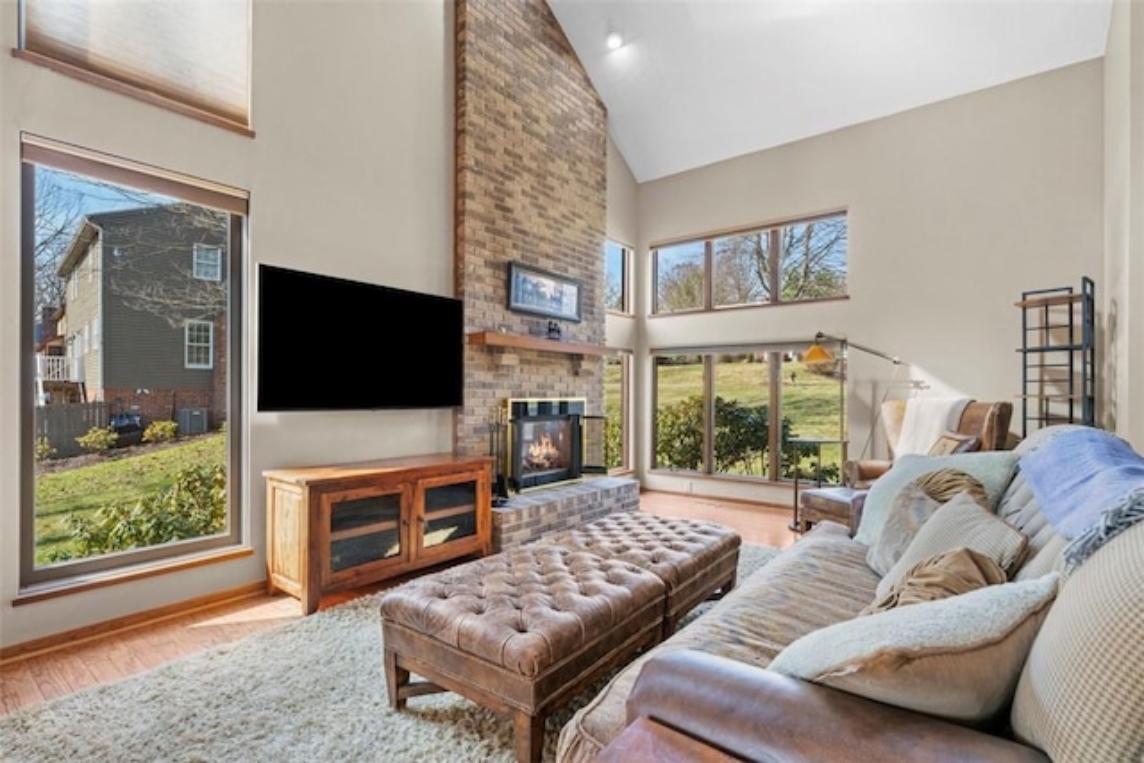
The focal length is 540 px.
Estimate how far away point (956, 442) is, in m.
3.654
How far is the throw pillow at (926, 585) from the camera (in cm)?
124.1
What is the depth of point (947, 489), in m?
2.105
